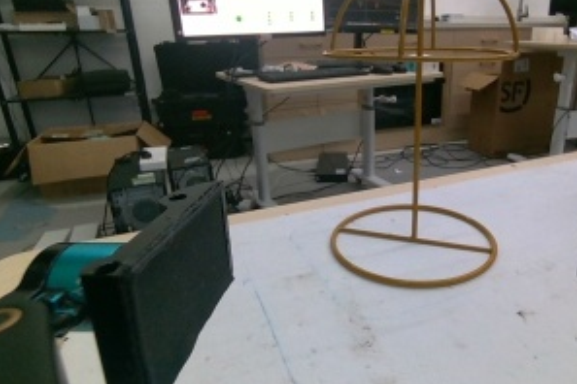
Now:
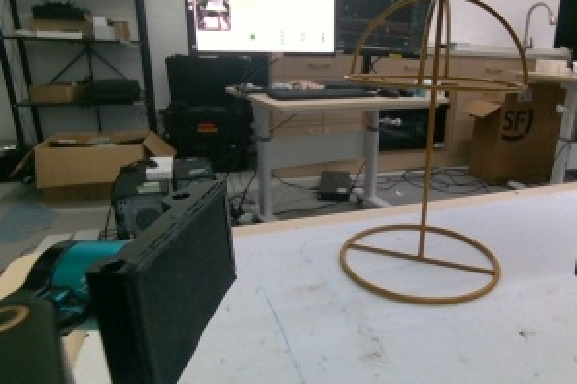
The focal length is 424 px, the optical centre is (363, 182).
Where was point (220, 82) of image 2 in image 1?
[211, 67]
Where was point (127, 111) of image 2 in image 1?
[119, 102]
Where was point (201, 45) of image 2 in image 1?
[186, 30]
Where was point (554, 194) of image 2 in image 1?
[553, 165]
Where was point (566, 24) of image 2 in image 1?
out of view
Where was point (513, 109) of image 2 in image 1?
[510, 80]
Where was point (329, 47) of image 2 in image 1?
[318, 26]
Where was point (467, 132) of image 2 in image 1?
[464, 106]
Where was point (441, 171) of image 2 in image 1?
[440, 147]
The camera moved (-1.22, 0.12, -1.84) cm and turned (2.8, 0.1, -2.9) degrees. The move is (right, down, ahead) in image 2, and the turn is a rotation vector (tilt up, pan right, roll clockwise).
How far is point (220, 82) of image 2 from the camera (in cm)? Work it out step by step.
In image 1: (211, 67)
Lens distortion: small
Without the rotation = (211, 67) rotated by (-2.8, -0.1, 2.9) degrees = (217, 81)
Disparity in x = 217 - 220 = -3 px, too small to triangulate
Depth: about 283.1 cm
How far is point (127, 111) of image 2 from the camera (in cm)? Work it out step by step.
In image 1: (119, 102)
Lens distortion: small
Without the rotation = (119, 102) rotated by (-2.8, -0.1, 2.9) degrees = (124, 111)
Disparity in x = 124 - 127 = -3 px, too small to triangulate
Depth: about 285.7 cm
